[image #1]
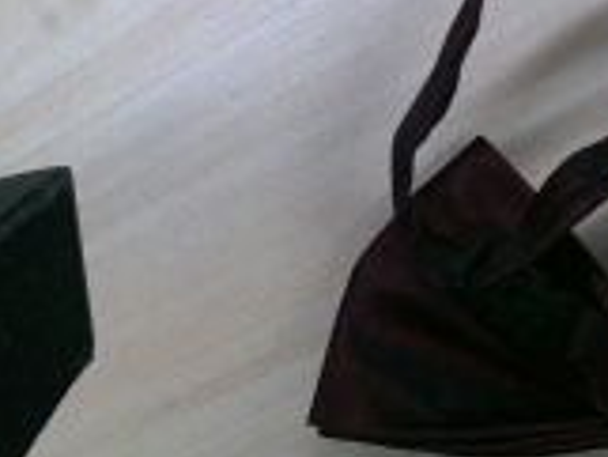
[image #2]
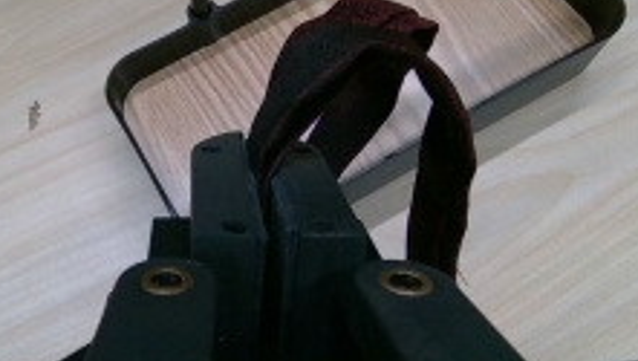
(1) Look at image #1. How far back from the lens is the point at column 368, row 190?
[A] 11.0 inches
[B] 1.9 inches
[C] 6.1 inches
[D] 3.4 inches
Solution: C
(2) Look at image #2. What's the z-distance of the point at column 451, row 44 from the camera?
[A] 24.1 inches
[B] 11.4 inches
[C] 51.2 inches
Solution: B
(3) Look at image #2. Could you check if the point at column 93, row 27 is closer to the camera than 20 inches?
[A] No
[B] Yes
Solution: B
